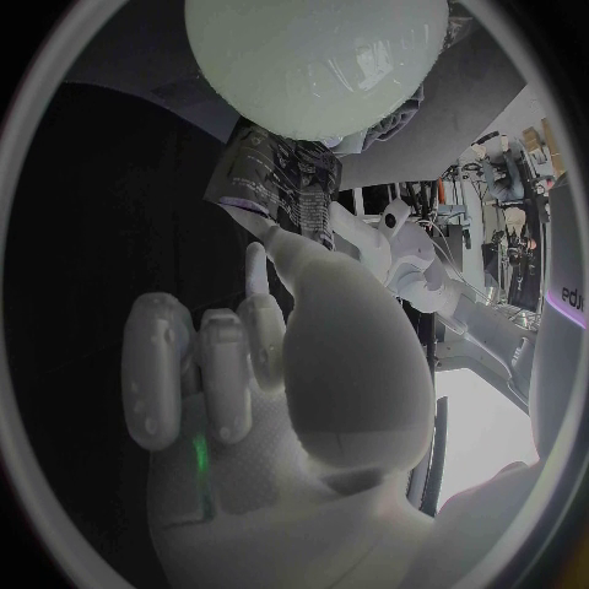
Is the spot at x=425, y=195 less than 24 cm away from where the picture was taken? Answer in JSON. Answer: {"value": false}
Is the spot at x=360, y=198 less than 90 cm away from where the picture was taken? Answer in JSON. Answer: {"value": false}
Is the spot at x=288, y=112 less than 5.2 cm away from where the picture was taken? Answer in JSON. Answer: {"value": false}
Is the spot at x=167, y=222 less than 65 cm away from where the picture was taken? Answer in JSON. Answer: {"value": true}
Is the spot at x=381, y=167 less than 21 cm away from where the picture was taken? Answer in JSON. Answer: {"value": false}
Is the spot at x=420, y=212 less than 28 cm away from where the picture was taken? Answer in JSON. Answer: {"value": false}
